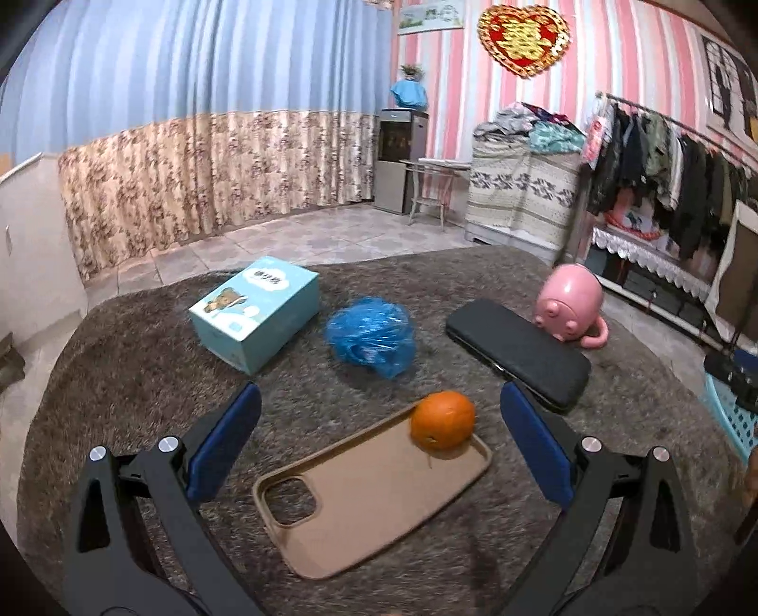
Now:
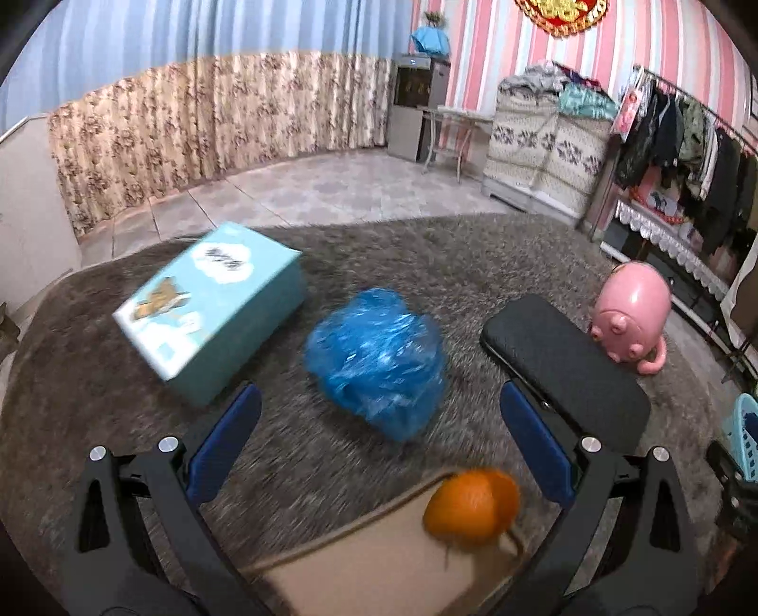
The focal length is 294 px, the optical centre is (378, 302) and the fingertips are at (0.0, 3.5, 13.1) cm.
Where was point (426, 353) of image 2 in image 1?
[402, 322]
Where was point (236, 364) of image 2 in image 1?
[279, 344]
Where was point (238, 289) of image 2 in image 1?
[281, 294]
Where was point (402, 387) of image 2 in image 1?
[388, 342]
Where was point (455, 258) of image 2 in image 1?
[425, 279]
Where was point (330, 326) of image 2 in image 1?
[340, 316]
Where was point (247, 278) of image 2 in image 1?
[286, 287]
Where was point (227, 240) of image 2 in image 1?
[267, 266]
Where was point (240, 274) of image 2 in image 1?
[281, 285]
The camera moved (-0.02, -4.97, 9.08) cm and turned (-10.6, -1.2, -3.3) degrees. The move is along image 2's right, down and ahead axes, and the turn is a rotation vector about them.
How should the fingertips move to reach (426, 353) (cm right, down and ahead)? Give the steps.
In image 1: (402, 322)
Lens distortion: small
With the camera's turn undone = (402, 322) rotated by (10.6, 1.2, 3.3) degrees = (409, 269)
Disparity in y = 269 - 353 = -84 px
Pixels from centre = 269 - 302 = -33 px
Depth = (focal length * move down - pixels from centre * move ahead) / disparity = (294 * (-4.97) - (-33) * 9.08) / (-84) = (-1461.18 - (-299.64)) / (-84) = -1161.54 / (-84) = 13.8 cm
Right of the camera = (x - centre x) * depth / focal length = (426 - 378) * 13.8 / 294 = 2.3 cm
Down from the camera = (y - centre y) * depth / focal length = (353 - 302) * 13.8 / 294 = 2.4 cm
From the fingertips = (right, down, depth) - fingertips = (2.3, 2.4, 13.8) - (0.0, 3.5, 13.1) = (2.3, -1.1, 0.7) cm
Is that point where the fingertips would close? maybe
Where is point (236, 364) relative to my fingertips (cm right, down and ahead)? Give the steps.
In image 1: (279, 344)
Lens distortion: noticeable, but triangulation still works here
With the camera's turn undone = (279, 344) rotated by (10.6, 1.2, 3.3) degrees = (286, 284)
Disparity in y = 284 - 364 = -80 px
Pixels from centre = 284 - 302 = -18 px
Depth = (focal length * move down - pixels from centre * move ahead) / disparity = (294 * (-4.97) - (-18) * 9.08) / (-80) = (-1461.18 - (-163.44)) / (-80) = -1297.74 / (-80) = 16.2 cm
Right of the camera ~ -8.7 cm
Down from the camera ~ 3.8 cm
From the fingertips = (right, down, depth) - fingertips = (-8.7, 3.8, 16.2) - (0.0, 3.5, 13.1) = (-8.7, 0.3, 3.1) cm
Is that point where the fingertips would close? no
